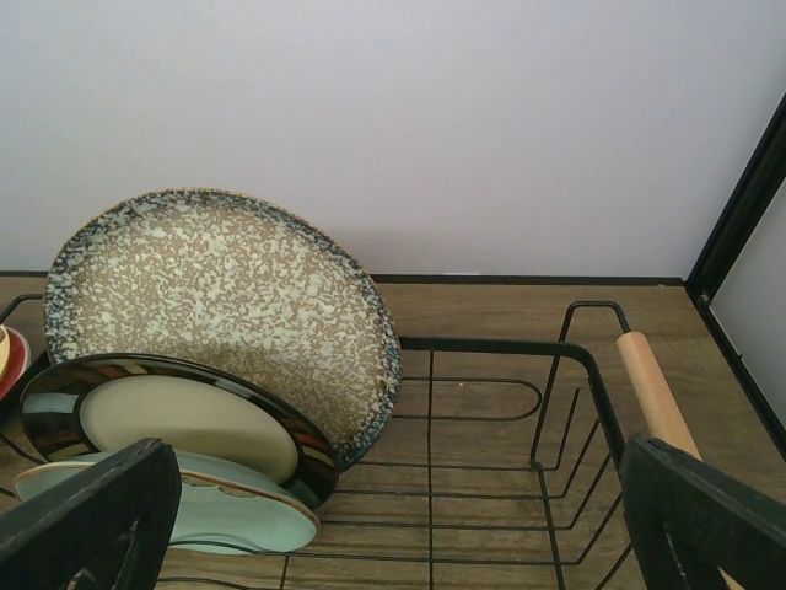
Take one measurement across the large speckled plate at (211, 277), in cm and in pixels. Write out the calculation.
True size ~ 24.9 cm
Opposite edges: (65, 246), (399, 371)
Apparent size = sqrt((399 - 65)**2 + (371 - 246)**2) = 357 px
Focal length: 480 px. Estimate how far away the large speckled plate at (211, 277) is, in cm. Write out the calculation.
Distance from the camera = focal length * true size / apparent size = 480 * 24.9 / 357 = 33.5 cm
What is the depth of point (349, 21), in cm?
47.0
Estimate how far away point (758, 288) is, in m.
0.57
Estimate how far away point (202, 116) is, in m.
0.54
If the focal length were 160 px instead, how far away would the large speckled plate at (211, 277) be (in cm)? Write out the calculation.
Distance from the camera = focal length * true size / apparent size = 160 * 24.9 / 357 = 11.2 cm
